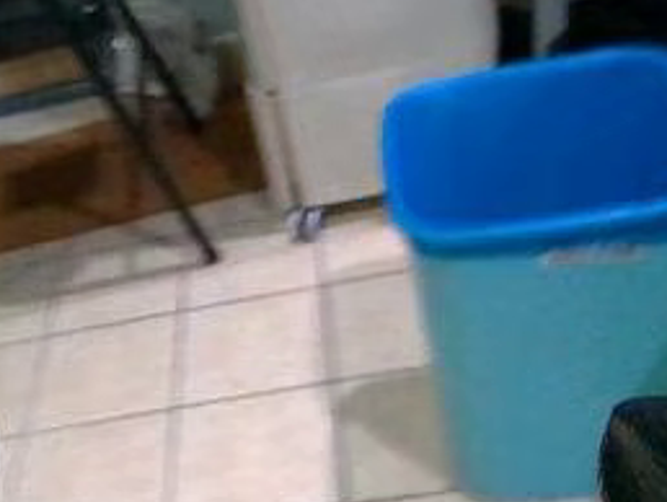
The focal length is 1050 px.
**Question:** Tell me the distance from the viewpoint to the surface at 311,226.
**Answer:** 1453 mm

**Question:** For the log: distance between the bin at 575,252 and the surface at 645,454?
**Answer:** 746 mm

**Question:** Does the surface at 443,482 fall at a range of less than 660 mm from the camera? Return a boolean.
**Answer:** false

